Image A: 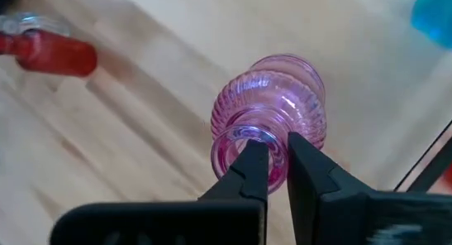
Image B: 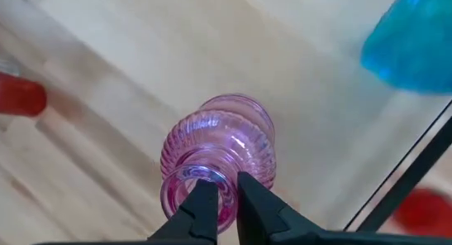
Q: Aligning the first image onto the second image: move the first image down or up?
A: down
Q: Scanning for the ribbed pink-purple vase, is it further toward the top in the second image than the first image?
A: no
